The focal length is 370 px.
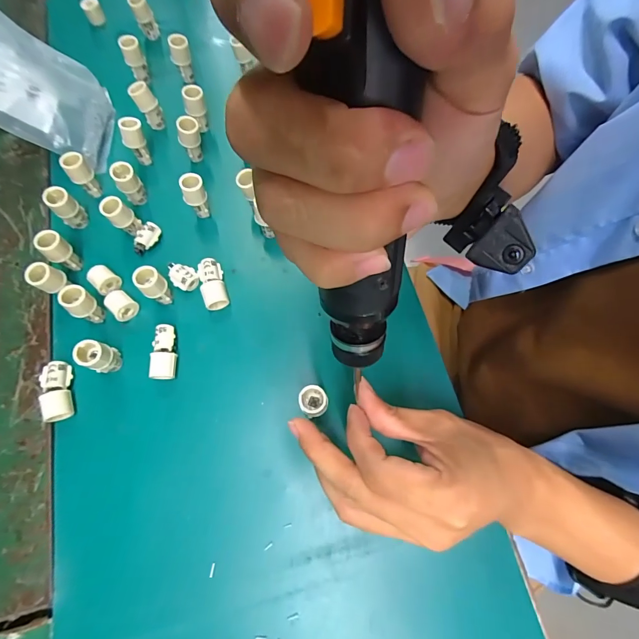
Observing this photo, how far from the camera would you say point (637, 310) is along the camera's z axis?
228 mm

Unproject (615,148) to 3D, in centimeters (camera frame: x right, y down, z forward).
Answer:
(18.0, -10.4, 22.4)

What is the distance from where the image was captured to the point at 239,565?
25.2 centimetres

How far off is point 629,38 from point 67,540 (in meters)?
0.47

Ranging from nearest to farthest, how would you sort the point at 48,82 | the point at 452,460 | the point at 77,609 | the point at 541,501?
the point at 452,460 → the point at 541,501 → the point at 77,609 → the point at 48,82

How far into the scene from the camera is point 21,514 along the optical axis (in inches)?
10.28

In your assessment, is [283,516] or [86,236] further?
[86,236]

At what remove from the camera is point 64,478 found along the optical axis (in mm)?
272

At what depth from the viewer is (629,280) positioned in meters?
0.23

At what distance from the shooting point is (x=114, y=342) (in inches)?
12.14

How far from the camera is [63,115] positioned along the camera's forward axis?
338mm

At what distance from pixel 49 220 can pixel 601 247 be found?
458mm

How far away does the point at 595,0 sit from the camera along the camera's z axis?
0.743ft

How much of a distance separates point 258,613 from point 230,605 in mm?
19

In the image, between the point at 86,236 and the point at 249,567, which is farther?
the point at 86,236

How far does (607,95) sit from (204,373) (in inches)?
13.22

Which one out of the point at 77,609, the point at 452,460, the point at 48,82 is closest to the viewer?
the point at 452,460

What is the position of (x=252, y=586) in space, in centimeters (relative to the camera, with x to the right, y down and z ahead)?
(-4.5, 17.9, 24.7)

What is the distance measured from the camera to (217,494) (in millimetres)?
273

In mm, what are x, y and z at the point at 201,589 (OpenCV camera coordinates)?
(-79, 180, 246)

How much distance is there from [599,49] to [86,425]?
427mm

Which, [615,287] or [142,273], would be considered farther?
[142,273]

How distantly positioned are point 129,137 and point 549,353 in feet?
1.35
